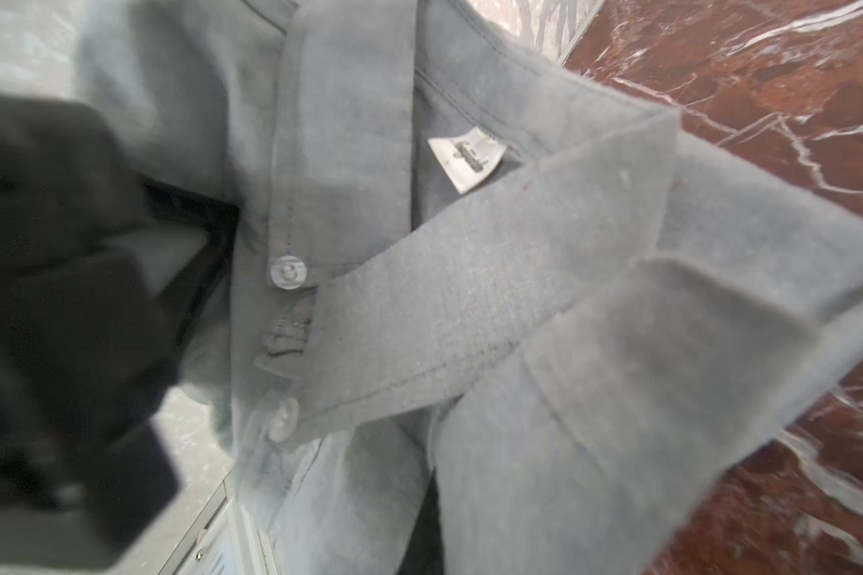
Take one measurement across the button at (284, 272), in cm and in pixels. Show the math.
Physical span ≈ 1.3 cm
Edge pixels: (268, 272), (307, 272)
Apparent span = 307 - 268 = 39 px
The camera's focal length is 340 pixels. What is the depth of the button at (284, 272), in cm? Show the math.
Distance = focal length × physical span / apparent span = 340 × 1.3 / 39 = 11.3 cm
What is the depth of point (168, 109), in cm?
10.4
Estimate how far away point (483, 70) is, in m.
0.123
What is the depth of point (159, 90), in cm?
10.1
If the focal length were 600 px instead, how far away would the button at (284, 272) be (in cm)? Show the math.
Distance = focal length × physical span / apparent span = 600 × 1.3 / 39 = 20.0 cm
